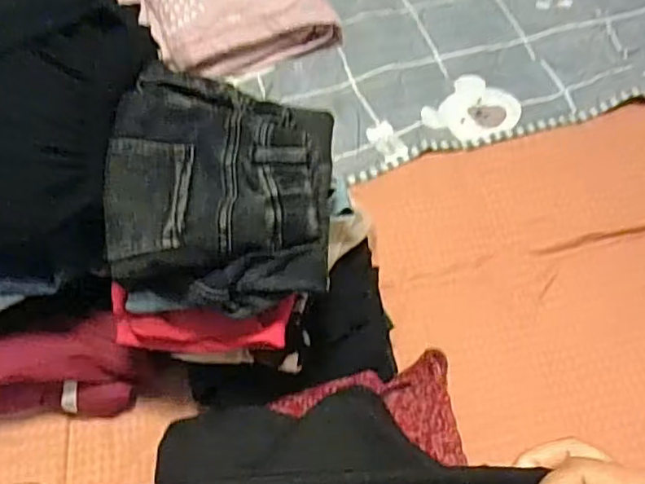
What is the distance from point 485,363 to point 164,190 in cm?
48.5

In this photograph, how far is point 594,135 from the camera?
3.436 feet

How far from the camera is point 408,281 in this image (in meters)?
0.900

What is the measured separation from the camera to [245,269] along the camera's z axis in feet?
1.985

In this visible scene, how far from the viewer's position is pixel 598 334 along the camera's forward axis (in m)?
0.878

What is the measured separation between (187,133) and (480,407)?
50.3 centimetres

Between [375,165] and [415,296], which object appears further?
[375,165]

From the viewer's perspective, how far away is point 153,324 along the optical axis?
0.675 metres

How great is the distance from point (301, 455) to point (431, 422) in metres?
0.161

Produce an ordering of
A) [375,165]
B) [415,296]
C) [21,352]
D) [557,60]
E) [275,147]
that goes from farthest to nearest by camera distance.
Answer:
[557,60] → [375,165] → [415,296] → [21,352] → [275,147]

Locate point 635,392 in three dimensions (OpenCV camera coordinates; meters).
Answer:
(0.407, 0.196, 0.823)

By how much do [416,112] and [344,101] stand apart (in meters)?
0.123

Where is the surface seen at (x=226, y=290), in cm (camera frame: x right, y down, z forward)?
(-9.2, 4.7, 60.7)

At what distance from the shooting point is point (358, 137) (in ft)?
3.358

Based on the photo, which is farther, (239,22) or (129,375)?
(239,22)

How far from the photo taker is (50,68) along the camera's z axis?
617mm

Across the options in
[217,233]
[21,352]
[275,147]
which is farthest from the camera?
[21,352]

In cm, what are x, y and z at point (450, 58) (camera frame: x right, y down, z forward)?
(23.5, -33.6, 115.6)

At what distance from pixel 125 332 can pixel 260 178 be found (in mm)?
227

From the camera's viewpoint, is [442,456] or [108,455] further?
[108,455]

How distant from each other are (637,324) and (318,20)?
2.339 feet

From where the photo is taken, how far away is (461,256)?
931 mm

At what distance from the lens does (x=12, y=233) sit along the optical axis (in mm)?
648
